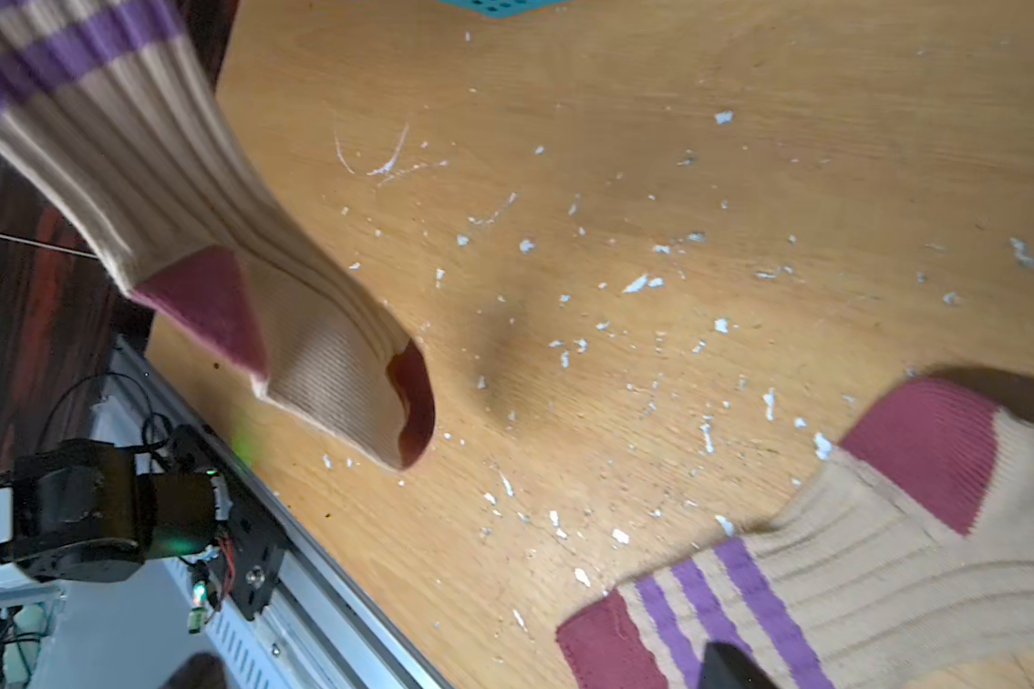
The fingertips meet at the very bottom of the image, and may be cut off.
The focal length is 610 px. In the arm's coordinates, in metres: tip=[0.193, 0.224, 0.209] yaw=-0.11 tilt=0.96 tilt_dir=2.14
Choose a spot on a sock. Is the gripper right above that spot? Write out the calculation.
Sock: pixel (975, 533)
Where the gripper would land: (780, 568)
Gap right in the image ≈ 0.061 m
Gap up in the image ≈ 0.016 m
Image right, in the arm's axes = (cos(yaw), sin(yaw)) = (cos(-0.11), sin(-0.11)) = (0.994, -0.110)
Image up, in the arm's axes = (-sin(yaw), cos(yaw)) = (0.110, 0.994)
Move = gap right × image right + gap up × image up = 0.061 × (0.994, -0.110) + 0.016 × (0.110, 0.994) = (0.062, 0.009) m
Goal = tip + move = (0.193, 0.224) + (0.062, 0.009) = (0.255, 0.233) m
Distance to move = √(0.062² + 0.009²) = 0.063 m
Lined up (within 0.02 m)? 0.063 ≥ 0.02, so no
